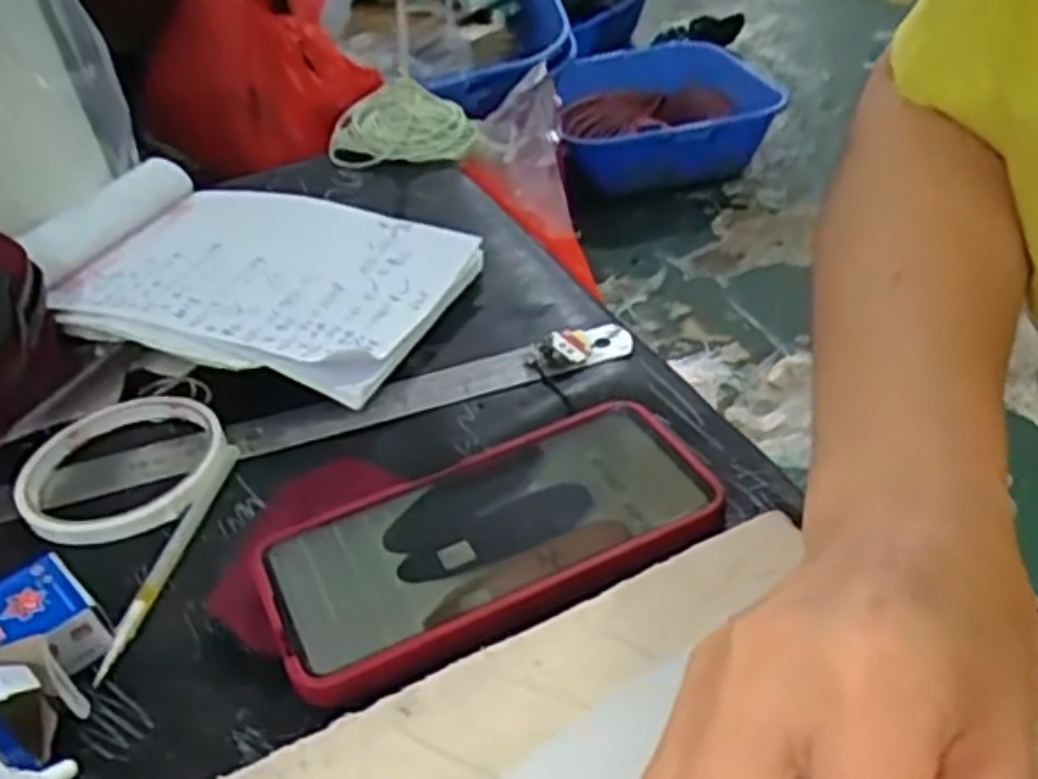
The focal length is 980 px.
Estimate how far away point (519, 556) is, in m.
0.358
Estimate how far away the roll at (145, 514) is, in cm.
42.4
